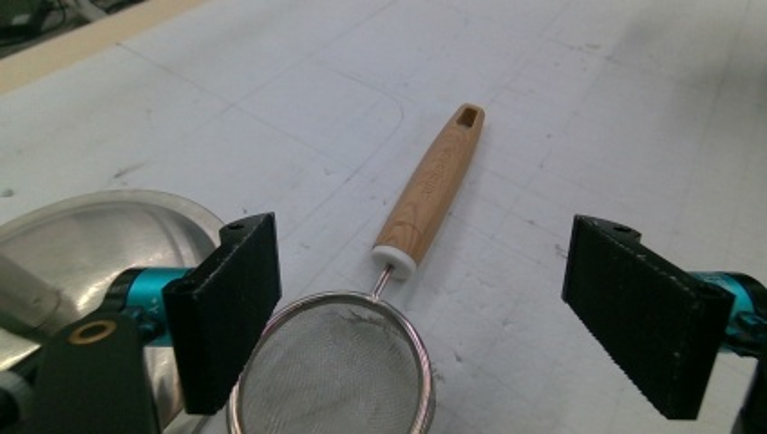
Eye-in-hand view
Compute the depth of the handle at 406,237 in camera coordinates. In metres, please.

0.165 metres

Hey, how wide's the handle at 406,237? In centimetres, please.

2.1 centimetres

